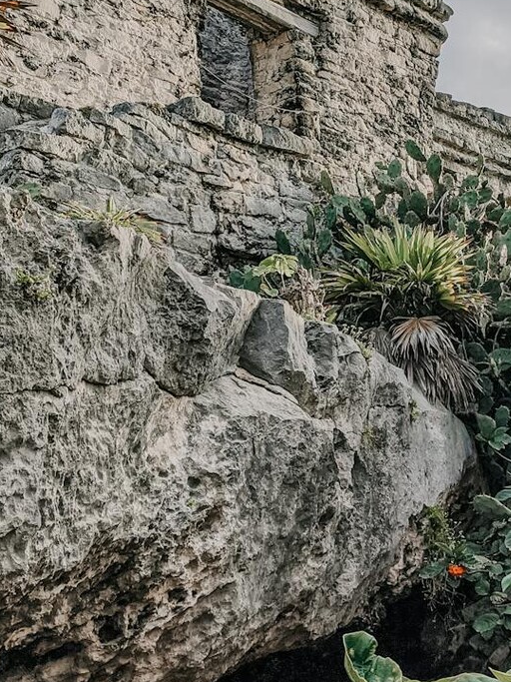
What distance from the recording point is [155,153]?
17.9 feet

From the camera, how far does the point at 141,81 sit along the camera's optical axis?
6588mm

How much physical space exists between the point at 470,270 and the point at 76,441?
10.9 ft

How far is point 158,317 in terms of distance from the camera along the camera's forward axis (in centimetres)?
328

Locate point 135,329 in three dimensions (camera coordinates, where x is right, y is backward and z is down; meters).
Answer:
(-0.37, -3.18, -0.04)

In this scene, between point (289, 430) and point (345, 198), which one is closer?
point (289, 430)

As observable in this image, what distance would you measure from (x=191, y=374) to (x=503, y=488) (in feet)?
7.53

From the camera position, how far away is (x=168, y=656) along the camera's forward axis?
351 centimetres

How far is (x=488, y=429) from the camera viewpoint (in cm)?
503

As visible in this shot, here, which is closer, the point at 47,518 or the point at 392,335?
the point at 47,518

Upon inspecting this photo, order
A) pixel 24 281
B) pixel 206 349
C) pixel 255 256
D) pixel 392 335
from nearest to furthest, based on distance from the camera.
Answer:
pixel 24 281 < pixel 206 349 < pixel 392 335 < pixel 255 256

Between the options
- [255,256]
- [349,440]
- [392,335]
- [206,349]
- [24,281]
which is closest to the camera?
[24,281]

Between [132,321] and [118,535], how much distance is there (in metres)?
0.64

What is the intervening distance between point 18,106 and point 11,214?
2494 millimetres

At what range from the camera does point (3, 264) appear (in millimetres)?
2834

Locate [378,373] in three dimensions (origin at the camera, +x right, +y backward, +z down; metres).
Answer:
(0.54, -4.43, 0.14)

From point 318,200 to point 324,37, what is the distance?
1.98m

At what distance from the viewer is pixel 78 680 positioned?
133 inches

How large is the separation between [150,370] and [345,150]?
480cm

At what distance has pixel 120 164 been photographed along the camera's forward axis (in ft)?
17.3

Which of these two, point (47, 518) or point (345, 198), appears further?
point (345, 198)

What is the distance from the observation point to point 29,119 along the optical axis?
204 inches

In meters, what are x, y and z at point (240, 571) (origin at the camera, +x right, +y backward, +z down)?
(-0.04, -3.55, 0.77)
